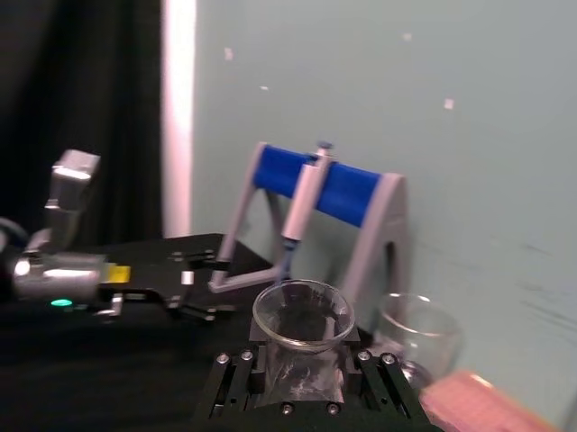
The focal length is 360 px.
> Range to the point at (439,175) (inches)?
17.9
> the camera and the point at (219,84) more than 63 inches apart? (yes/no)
no
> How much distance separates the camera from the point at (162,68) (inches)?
39.6
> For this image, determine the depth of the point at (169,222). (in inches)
45.4
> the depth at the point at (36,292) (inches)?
14.4
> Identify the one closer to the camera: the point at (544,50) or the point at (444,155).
point at (544,50)
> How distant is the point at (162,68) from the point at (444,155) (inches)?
33.8
